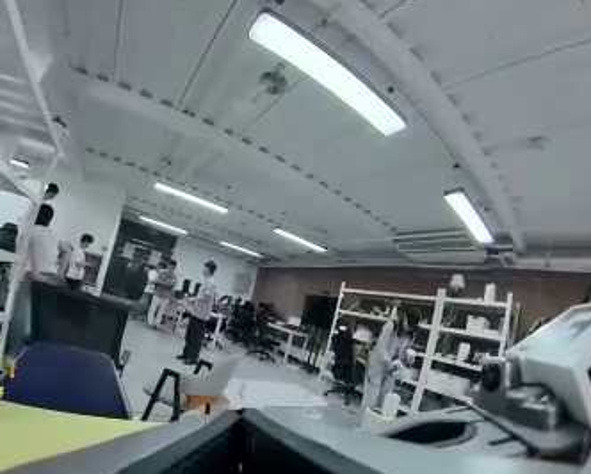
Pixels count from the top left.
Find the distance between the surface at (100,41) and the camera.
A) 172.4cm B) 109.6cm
A

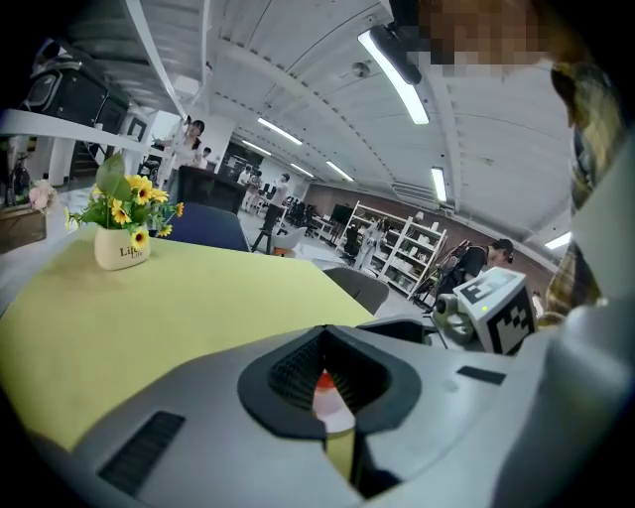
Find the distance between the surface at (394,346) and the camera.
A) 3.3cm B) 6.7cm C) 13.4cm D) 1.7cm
B

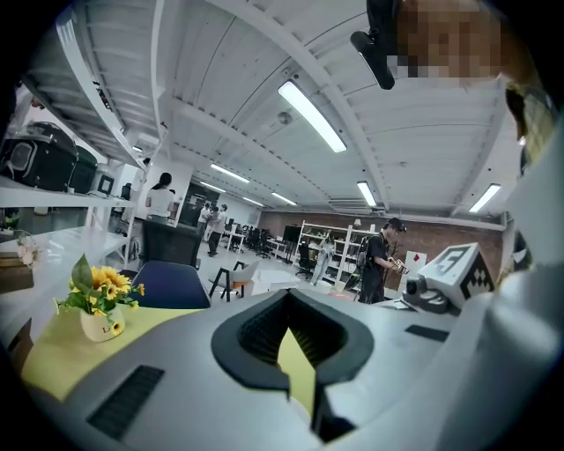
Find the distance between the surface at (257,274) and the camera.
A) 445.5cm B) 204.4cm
B

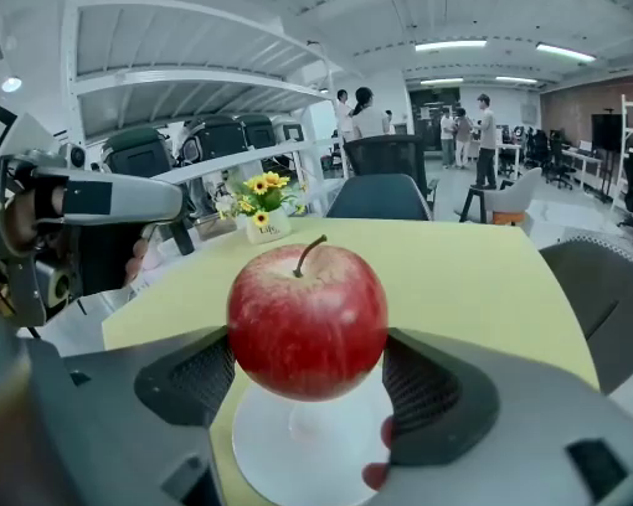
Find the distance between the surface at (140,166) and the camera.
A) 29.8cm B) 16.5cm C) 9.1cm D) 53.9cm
D

